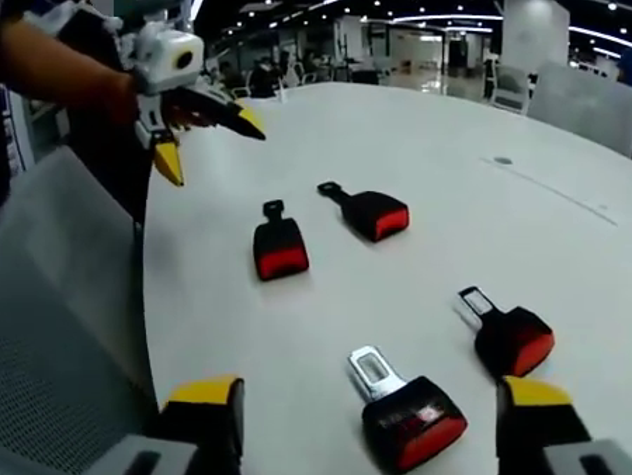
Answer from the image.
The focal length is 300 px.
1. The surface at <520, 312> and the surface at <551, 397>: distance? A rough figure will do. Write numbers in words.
Thirteen centimetres
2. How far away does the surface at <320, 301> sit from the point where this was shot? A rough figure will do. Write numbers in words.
Twenty-five centimetres
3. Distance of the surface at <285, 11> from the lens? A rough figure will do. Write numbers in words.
Five hundred three centimetres
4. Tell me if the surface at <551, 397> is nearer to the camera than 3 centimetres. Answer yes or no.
No
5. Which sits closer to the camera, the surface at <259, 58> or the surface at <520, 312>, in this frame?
The surface at <520, 312>
